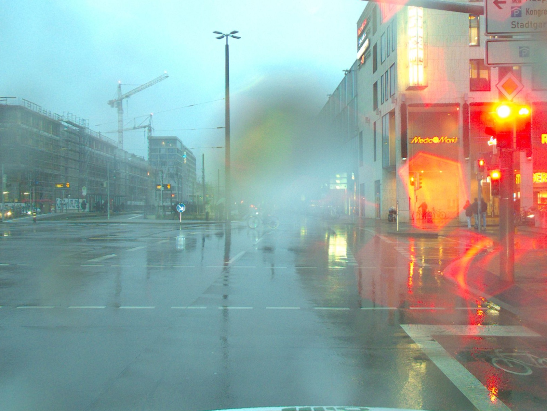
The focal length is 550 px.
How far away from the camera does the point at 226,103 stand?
45.8 m

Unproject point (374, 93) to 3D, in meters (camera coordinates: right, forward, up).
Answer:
(10.01, 54.14, 10.54)

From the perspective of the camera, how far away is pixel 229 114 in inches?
1806

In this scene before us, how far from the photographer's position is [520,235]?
22.8m

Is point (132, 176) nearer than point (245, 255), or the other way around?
point (245, 255)

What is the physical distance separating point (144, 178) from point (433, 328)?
3434 cm

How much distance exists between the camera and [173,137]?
39.3m

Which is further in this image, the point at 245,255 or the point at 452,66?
the point at 245,255

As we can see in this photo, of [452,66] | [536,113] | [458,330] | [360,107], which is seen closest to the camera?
[458,330]

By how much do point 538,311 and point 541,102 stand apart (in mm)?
41730

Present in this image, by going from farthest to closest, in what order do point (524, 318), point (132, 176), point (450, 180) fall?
point (450, 180), point (132, 176), point (524, 318)

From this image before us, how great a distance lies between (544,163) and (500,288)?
4319cm

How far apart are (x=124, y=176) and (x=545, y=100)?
33.7 m

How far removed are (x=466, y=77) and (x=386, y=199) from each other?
4049cm

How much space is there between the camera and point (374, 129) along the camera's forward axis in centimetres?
5452

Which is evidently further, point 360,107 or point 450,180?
point 360,107

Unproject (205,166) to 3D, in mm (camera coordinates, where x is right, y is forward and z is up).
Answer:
(-4829, 39740, 2674)

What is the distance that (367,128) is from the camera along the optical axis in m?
55.8

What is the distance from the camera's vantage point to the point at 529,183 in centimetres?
4437

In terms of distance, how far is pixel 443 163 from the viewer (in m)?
47.9

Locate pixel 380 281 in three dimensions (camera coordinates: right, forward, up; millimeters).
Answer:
(9993, 51193, -6731)

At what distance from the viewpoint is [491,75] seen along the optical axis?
10.5 metres

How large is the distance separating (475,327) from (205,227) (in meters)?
33.7
